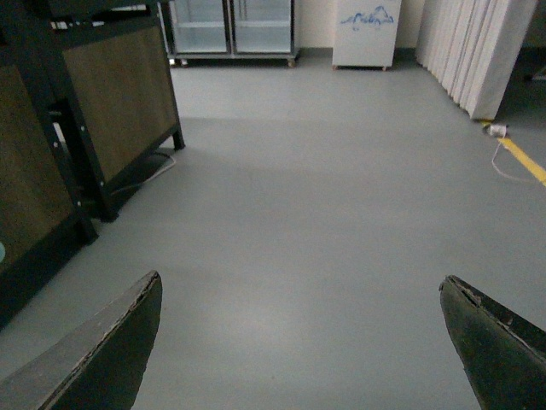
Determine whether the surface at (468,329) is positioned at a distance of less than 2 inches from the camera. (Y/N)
N

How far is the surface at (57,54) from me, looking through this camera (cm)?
95.2 centimetres

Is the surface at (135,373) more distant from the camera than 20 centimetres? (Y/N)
N

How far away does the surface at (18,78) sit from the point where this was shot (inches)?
33.6 inches

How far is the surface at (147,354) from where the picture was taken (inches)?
3.5 inches

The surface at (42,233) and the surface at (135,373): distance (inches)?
41.2 inches

